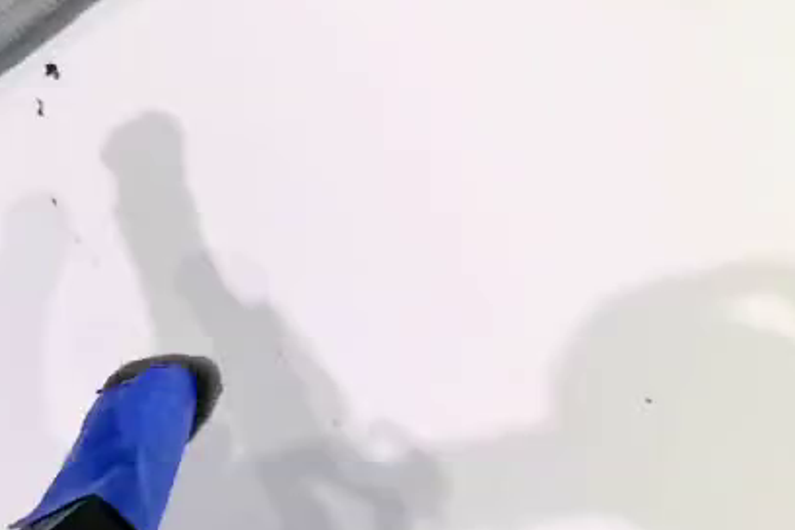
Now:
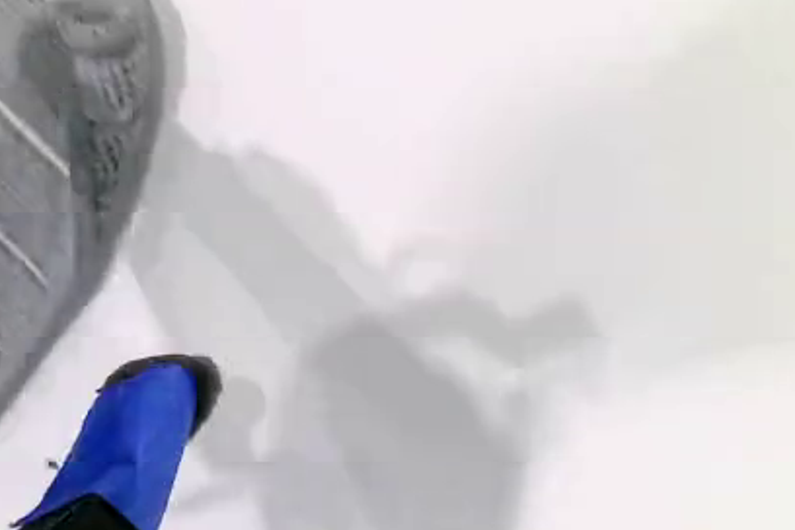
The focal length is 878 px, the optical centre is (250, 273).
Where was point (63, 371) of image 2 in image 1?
[128, 10]
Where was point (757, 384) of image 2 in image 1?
out of view
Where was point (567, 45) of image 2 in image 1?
out of view
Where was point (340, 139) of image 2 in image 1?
out of view
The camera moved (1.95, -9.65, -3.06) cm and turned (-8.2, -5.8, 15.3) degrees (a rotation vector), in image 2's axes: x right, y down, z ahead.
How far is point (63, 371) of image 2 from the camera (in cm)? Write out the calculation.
Same point in image 1: (128, 10)
Lens distortion: small
Corrected for the turn = (128, 10) rotated by (8.2, 5.8, -15.3) degrees = (128, -96)
Disparity in y = -96 − 371 = -467 px
Pixels from centre = -96 − 273 = -369 px
Depth = (focal length × move down − pixels from centre × move ahead) ÷ disparity = (878 × (-9.65) − (-369) × (-3.06)) ÷ (-467) = (-8472.7 − 1129.14) ÷ (-467) = -9601.84 ÷ (-467) = 20.6 cm
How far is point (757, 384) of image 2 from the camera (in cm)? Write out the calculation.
Same point in image 1: out of view, so can't triangulate
Estimated depth ≈ 15.5 cm
